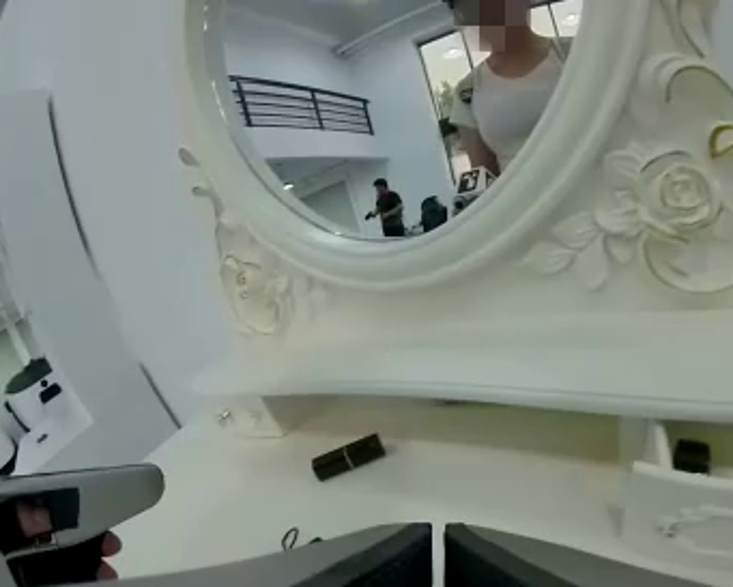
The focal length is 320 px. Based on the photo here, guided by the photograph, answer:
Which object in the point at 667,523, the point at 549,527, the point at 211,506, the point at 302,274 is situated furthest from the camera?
the point at 302,274

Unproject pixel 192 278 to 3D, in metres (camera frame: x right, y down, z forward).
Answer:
(-0.316, -0.035, 0.590)

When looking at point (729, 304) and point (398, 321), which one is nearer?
point (729, 304)

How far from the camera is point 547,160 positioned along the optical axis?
21.9 centimetres

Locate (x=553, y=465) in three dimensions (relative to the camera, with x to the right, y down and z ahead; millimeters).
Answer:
(147, 135, 205)

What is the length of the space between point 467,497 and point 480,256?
0.205 m

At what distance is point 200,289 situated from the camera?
58.5cm

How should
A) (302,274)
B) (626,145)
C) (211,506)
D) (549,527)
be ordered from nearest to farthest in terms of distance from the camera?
(549,527), (626,145), (211,506), (302,274)

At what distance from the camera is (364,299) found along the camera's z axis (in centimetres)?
38.4

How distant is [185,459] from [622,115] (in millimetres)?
641

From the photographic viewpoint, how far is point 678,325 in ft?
0.576

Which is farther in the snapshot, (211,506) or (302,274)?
(302,274)

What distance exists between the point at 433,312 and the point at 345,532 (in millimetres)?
226

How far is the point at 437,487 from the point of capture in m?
0.232

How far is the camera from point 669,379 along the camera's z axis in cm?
13.0

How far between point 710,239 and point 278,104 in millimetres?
5651

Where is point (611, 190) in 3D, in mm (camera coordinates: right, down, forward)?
(182, -90, 208)

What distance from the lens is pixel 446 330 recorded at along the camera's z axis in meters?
0.329

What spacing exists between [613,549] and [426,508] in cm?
14.1

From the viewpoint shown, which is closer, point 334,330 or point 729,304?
point 729,304

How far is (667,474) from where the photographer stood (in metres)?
0.092

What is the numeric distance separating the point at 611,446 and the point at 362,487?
0.225 m

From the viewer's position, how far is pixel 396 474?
0.266 m
